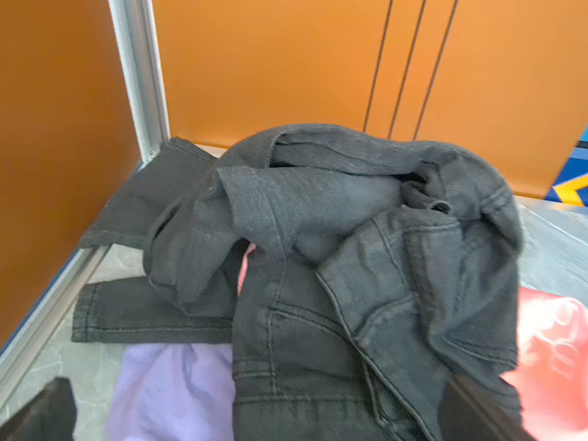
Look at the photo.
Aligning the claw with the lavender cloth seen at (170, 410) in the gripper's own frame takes 7 centimeters to the left and 21 centimeters down.
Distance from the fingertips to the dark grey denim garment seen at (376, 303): 17 centimeters.
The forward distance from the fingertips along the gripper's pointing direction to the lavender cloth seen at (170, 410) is 14 centimeters.
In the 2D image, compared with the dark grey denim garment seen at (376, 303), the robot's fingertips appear lower.
